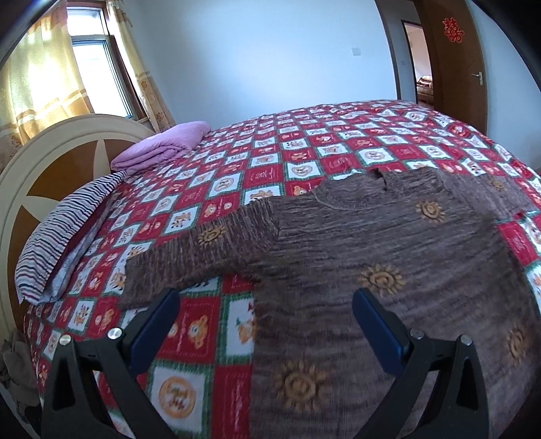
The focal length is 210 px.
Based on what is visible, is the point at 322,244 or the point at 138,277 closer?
the point at 322,244

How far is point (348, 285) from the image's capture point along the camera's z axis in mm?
214

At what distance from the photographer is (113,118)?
943mm

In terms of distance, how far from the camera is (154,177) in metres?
0.802

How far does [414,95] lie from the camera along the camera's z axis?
2644 mm

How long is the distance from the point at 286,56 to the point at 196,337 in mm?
2245

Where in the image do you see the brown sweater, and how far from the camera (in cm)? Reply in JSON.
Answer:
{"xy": [389, 269], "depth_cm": 21.4}

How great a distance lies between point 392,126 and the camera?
0.575 metres

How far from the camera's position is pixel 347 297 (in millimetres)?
202

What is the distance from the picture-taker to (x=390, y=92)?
1610 mm

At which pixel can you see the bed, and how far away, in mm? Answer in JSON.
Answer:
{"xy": [338, 142], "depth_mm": 559}

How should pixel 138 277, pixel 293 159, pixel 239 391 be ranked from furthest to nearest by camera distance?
pixel 293 159 > pixel 138 277 > pixel 239 391

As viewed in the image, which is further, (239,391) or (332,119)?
(332,119)

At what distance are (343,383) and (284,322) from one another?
0.294ft

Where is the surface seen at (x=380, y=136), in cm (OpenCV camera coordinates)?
(35.4, -28.3, 51.1)

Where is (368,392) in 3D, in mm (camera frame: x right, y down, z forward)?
(92, 143, 122)

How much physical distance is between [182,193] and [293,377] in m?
0.526

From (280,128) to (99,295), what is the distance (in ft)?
2.793

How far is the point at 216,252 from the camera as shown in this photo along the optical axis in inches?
12.47
